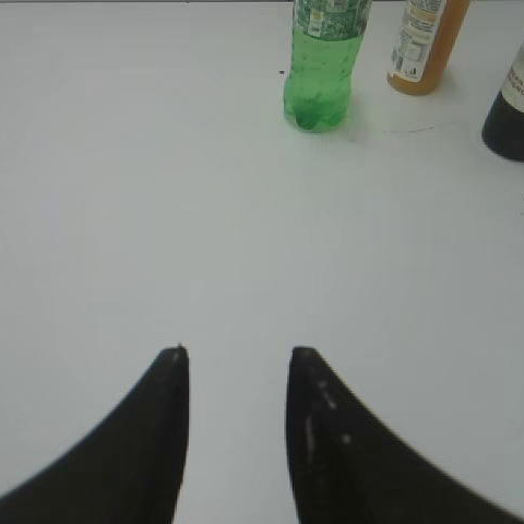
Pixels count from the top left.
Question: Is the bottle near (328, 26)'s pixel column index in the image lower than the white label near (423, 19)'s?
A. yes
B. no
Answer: A

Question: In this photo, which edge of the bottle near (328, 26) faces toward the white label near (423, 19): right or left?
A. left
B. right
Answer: B

